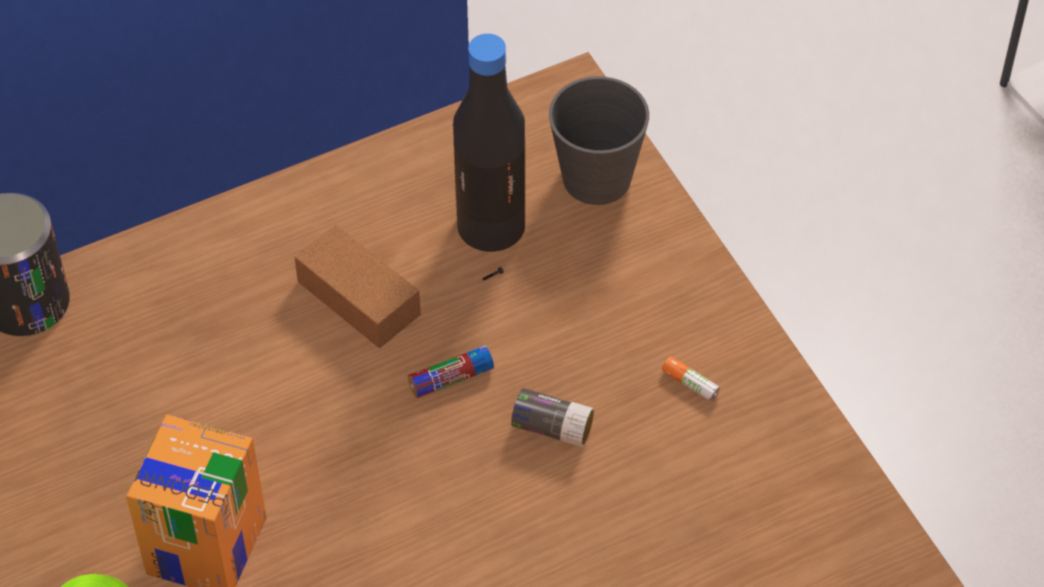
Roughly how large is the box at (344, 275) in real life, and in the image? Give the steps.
Actual size ≈ 10.9 cm
Opposite edges: (308, 246), (406, 325)
Size in the image = √((406 − 308)² + (325 − 246)²) = 126 px
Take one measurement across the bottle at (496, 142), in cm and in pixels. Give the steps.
Actual size ≈ 5.9 cm
Opposite edges: (453, 143), (524, 142)
Size in the image = √((524 − 453)² + (143 − 142)²) = 71 px
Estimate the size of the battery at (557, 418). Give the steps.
Actual size ≈ 6.5 cm
Opposite edges: (514, 406), (590, 428)
Size in the image = √((590 − 514)² + (428 − 406)²) = 79 px
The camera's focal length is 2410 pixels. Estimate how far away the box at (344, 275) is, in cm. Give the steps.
Depth = focal length × actual size ÷ size in the image = 2410 × 10.9 ÷ 126 = 208.5 cm
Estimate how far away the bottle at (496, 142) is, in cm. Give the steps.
Depth = focal length × actual size ÷ size in the image = 2410 × 5.9 ÷ 71 = 200.3 cm
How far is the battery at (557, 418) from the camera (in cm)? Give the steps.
Depth = focal length × actual size ÷ size in the image = 2410 × 6.5 ÷ 79 = 198.3 cm
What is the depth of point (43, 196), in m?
2.467
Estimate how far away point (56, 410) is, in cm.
199.7
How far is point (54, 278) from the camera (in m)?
2.007
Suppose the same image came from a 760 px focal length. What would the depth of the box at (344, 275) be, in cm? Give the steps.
Depth = focal length × actual size ÷ size in the image = 760 × 10.9 ÷ 126 = 65.7 cm
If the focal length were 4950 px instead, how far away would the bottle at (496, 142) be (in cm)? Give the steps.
Depth = focal length × actual size ÷ size in the image = 4950 × 5.9 ÷ 71 = 411.3 cm
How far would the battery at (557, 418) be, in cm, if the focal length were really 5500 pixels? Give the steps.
Depth = focal length × actual size ÷ size in the image = 5500 × 6.5 ÷ 79 = 452.5 cm
